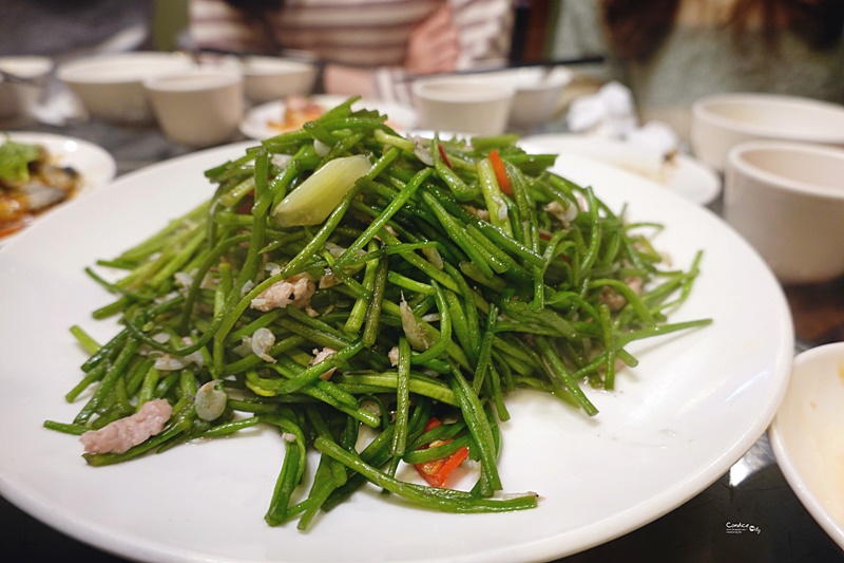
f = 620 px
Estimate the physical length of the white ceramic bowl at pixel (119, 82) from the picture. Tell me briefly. I'd say 9.9 centimetres.
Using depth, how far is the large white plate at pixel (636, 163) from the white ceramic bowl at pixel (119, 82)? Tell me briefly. Around 38.4 centimetres, point to point.
